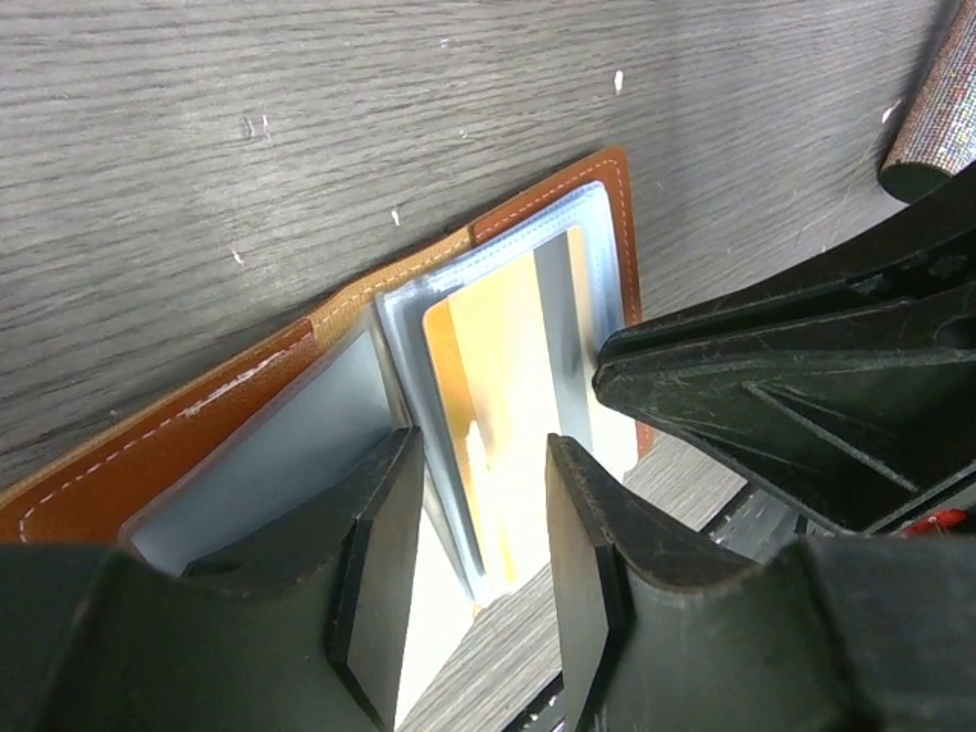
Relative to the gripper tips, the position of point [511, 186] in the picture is higher.
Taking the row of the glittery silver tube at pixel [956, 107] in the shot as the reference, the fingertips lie below it.
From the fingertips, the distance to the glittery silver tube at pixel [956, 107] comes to 32 centimetres.
